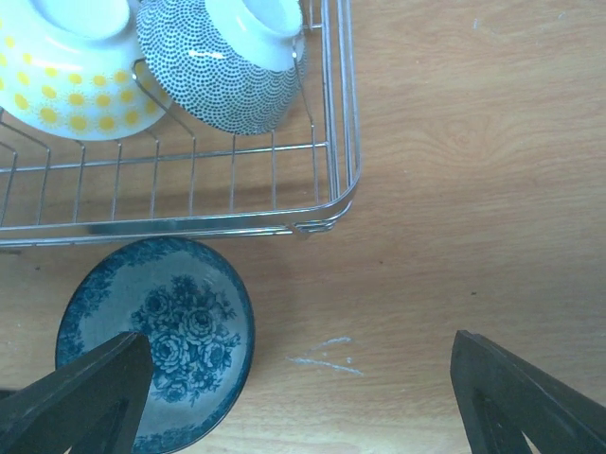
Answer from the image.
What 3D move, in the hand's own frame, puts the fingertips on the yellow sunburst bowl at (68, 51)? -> left 134 millimeters, up 69 millimeters and forward 160 millimeters
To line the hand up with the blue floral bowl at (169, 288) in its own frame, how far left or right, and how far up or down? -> left 92 millimeters and down 79 millimeters
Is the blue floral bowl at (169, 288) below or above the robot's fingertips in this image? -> above
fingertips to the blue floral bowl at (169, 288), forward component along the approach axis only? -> 138 millimeters
